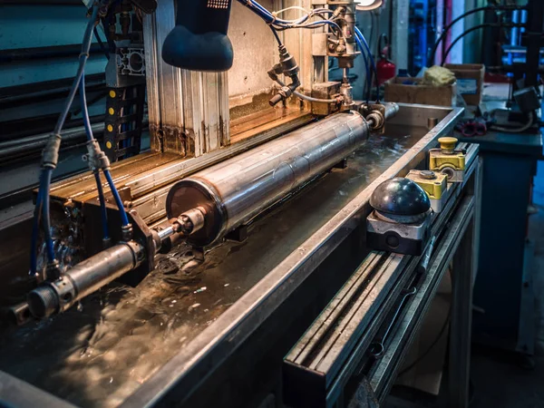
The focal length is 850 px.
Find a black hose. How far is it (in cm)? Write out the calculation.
Pixel: (461, 17)
Edge pixels: (427, 63), (519, 5)
Apparent size = sqrt((519 - 427)^2 + (63 - 5)^2) = 109 px
Physical size: about 51.9 cm
Distance from the camera = focal length * physical size / apparent size = 850 * 51.9 / 109 = 404.7 cm
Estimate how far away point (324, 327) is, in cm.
161.1
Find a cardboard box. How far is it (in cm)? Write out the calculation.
Pixel: (419, 92)
Edge pixels: (385, 88), (455, 96)
Apparent size = sqrt((455 - 385)^2 + (96 - 88)^2) = 70 px
Physical size: about 28.3 cm
Distance from the camera = focal length * physical size / apparent size = 850 * 28.3 / 70 = 343.6 cm
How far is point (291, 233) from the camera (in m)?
1.986
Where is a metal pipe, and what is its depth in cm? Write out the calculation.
Pixel: (266, 174)
Edge pixels: (170, 218), (396, 107)
Apparent size = sqrt((396 - 170)^2 + (218 - 107)^2) = 252 px
Physical size: about 56.7 cm
Distance from the camera = focal length * physical size / apparent size = 850 * 56.7 / 252 = 191.2 cm
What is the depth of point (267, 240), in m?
1.950
